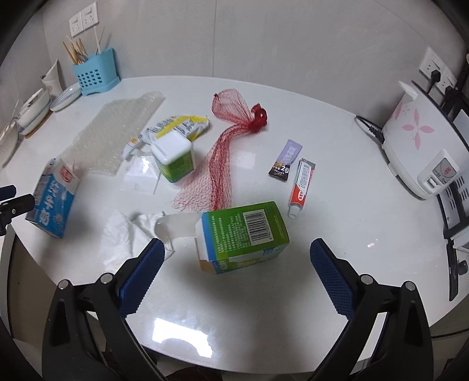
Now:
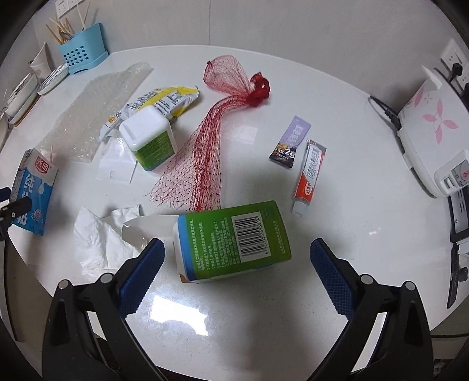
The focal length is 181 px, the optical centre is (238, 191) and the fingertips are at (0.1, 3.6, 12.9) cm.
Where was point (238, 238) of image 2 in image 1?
[249, 228]
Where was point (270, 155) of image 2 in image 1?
[269, 171]
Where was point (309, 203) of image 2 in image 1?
[302, 207]
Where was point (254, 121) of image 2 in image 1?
[255, 145]
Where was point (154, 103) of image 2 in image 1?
[172, 129]
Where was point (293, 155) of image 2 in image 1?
[288, 171]
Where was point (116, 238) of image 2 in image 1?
[143, 236]
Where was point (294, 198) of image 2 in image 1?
[290, 204]
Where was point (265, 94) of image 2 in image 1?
[263, 122]
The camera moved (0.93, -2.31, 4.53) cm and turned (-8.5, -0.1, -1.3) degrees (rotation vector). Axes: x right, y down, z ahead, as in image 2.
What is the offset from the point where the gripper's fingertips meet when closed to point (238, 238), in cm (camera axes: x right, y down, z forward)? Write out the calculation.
In image 1: (249, 228)
Lens distortion: small
Corrected for the turn = (249, 228) rotated by (8.5, 0.1, 1.3) degrees = (249, 201)
Disparity in y = 201 - 238 = -37 px
Pixels from centre = 201 - 191 = 10 px
Depth = (focal length × move down - pixels from centre × move ahead) / disparity = (181 × (-2.31) - 10 × 4.53) / (-37) = (-418.11 - 45.3) / (-37) = -463.41 / (-37) = 12.5 cm
Right of the camera = (x - centre x) × depth / focal length = (238 - 238) × 12.5 / 181 = 0.0 cm
Down from the camera = (y - centre y) × depth / focal length = (238 - 191) × 12.5 / 181 = 3.2 cm
Offset = (right, down, depth) - fingertips = (0.0, 3.2, 12.5) - (0.1, 3.6, 12.9) = (-0.1, -0.4, -0.4) cm
If I closed now, would that point be between the fingertips? yes
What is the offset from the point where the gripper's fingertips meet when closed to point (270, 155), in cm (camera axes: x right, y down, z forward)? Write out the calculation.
In image 1: (269, 171)
Lens distortion: too large to triangulate
Depth by eye ≈ 20.8 cm
Right of the camera ≈ 3.7 cm
Down from the camera ≈ -4.3 cm
Offset = (right, down, depth) - fingertips = (3.7, -4.3, 20.8) - (0.1, 3.6, 12.9) = (3.6, -7.9, 7.9) cm
If I closed now, would that point be between the fingertips? no
